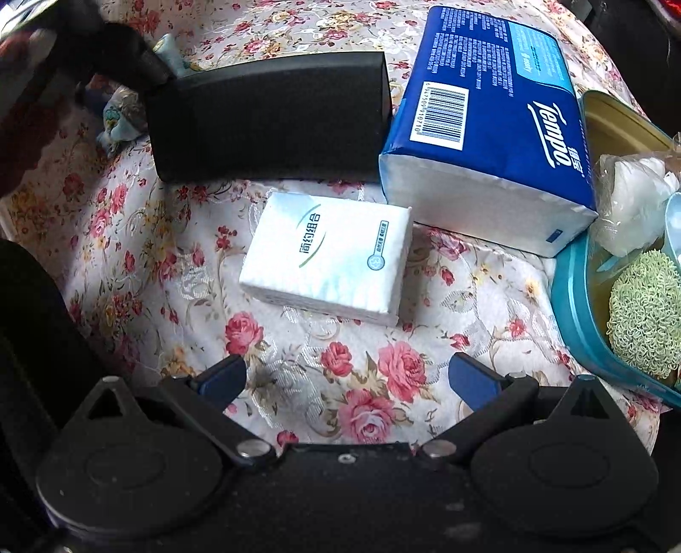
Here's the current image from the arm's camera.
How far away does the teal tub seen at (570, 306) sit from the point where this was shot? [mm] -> 119 millimetres or so.
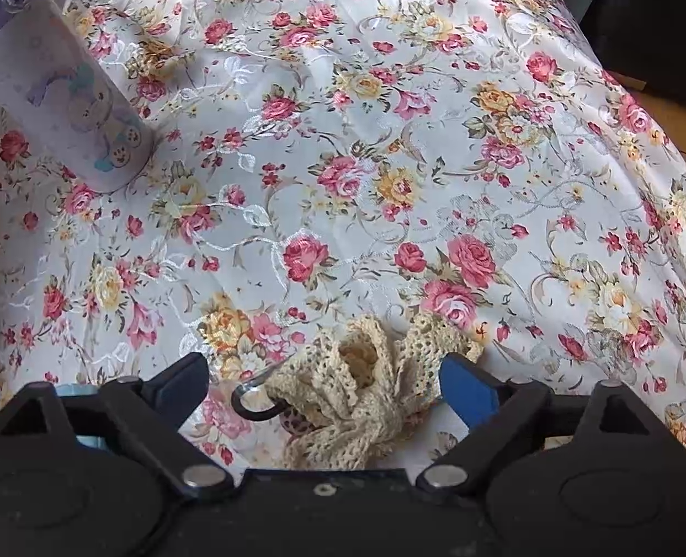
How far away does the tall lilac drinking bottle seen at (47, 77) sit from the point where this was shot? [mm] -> 156 millimetres or so.
